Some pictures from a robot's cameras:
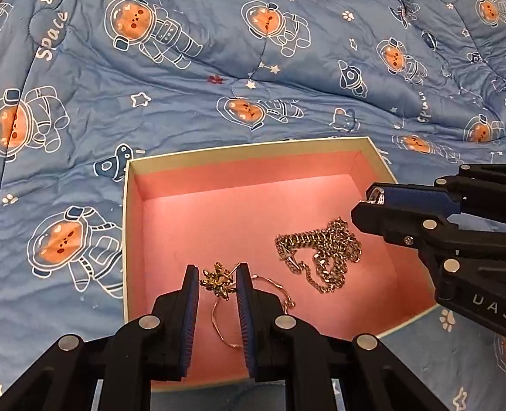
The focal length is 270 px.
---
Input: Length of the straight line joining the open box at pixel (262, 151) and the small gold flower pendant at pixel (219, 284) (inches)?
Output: 4.0 inches.
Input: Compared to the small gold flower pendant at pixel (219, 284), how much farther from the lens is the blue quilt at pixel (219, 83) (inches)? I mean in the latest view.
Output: 6.6 inches.
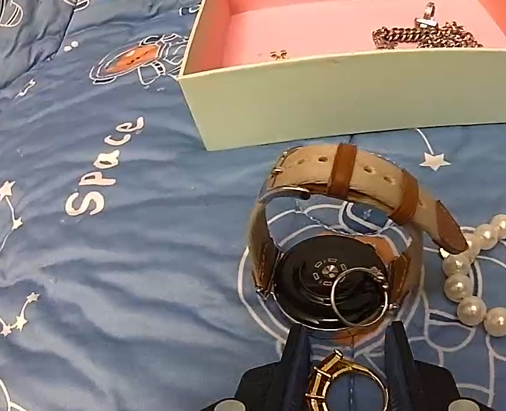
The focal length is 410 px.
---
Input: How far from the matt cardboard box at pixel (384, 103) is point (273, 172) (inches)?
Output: 3.7 inches.
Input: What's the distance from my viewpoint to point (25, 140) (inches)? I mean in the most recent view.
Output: 9.6 inches.
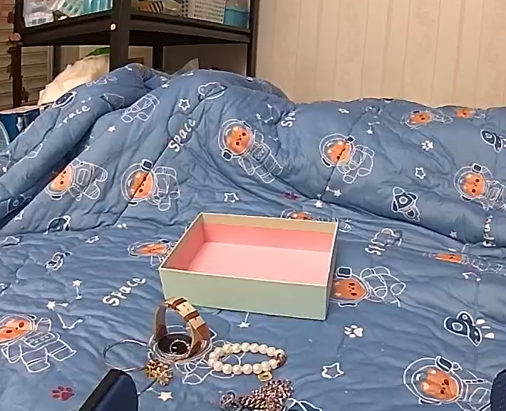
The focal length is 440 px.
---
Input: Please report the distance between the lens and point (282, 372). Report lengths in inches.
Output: 15.4 inches.
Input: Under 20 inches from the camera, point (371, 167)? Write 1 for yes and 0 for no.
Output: 0
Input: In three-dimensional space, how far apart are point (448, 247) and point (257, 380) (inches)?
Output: 18.0 inches.
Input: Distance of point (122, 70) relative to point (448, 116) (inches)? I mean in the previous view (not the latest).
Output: 8.9 inches.
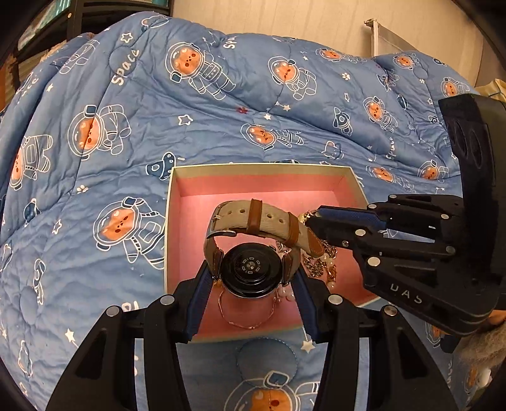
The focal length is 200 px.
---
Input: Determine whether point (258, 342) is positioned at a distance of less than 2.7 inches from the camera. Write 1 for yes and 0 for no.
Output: 0
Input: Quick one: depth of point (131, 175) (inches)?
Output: 9.3 inches.
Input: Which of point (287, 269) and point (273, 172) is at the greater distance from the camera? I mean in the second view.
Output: Point (287, 269).
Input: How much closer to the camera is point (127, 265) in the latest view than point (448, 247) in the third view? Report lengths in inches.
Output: 20.8 inches.
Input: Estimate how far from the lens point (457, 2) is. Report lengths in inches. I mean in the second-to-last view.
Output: 52.0 inches.
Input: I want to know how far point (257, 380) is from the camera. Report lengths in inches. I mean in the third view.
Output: 15.0 inches.
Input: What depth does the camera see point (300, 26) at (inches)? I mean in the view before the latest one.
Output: 63.7 inches.
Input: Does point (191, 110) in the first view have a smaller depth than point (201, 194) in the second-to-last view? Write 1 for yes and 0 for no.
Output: 1
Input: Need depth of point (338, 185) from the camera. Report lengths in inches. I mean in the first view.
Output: 9.5 inches.
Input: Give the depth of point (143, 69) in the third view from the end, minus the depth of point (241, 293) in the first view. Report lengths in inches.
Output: 6.8 inches.
